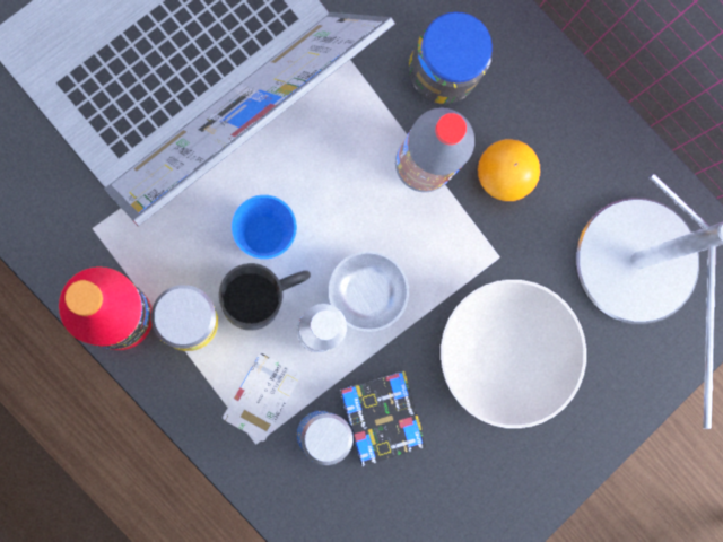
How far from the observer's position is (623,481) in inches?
90.72

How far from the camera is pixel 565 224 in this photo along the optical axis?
4.790 ft

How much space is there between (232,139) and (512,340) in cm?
41.9

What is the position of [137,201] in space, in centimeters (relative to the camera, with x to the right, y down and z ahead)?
(-22.7, -7.0, 126.7)

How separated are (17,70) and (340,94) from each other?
365mm

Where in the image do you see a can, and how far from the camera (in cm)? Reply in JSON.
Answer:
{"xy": [324, 437], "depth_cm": 127.9}

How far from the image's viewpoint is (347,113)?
4.749 ft

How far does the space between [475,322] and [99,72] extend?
51.3cm

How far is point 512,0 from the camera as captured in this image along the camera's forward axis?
1479 mm

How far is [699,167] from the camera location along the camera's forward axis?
5.827ft

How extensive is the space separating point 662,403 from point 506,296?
0.23 m

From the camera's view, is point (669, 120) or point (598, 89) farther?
point (669, 120)

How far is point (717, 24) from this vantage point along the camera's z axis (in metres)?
1.44

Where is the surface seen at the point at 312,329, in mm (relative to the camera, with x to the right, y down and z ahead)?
(-51, 60, 1279)

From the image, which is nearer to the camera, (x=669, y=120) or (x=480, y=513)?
(x=480, y=513)

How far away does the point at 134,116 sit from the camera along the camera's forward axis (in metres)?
1.41

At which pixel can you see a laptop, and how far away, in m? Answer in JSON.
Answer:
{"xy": [170, 79], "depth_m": 1.422}

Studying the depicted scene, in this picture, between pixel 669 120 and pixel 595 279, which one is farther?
pixel 669 120

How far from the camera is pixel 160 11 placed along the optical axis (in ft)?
4.68

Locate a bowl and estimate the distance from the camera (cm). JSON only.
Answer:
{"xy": [513, 353], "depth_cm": 143.6}
